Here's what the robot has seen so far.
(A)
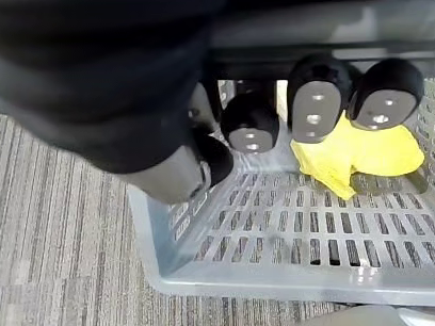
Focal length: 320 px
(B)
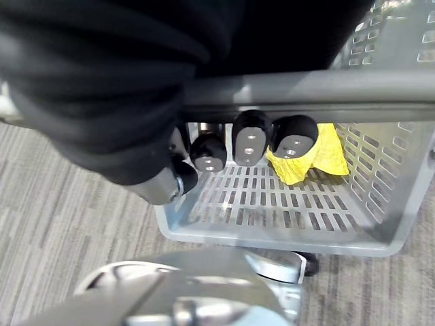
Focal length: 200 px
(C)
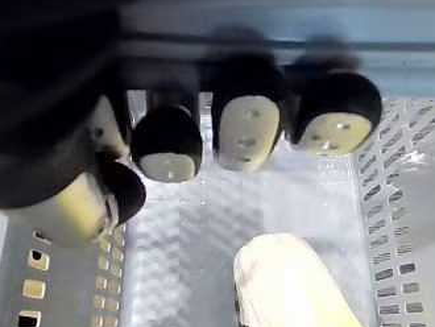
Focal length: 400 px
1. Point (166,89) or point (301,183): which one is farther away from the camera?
point (301,183)
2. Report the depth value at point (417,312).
27.3 centimetres
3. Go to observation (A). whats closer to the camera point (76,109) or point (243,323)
point (76,109)
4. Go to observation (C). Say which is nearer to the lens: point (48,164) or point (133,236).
point (48,164)
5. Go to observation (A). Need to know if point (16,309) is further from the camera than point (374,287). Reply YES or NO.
YES
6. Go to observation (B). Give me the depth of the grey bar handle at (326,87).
7.1 centimetres
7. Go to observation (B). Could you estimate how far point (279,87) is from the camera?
7.4 centimetres
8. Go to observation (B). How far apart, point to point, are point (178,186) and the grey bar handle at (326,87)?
7.3 centimetres
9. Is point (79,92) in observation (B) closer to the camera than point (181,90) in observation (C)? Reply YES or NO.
YES
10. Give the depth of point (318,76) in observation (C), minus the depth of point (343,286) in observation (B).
-42.8 centimetres
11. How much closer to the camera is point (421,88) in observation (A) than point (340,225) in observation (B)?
17.7 centimetres
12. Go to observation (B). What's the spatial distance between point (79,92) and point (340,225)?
29.4 centimetres
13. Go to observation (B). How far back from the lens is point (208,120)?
9.1 centimetres
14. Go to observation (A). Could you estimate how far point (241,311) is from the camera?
60.0 centimetres
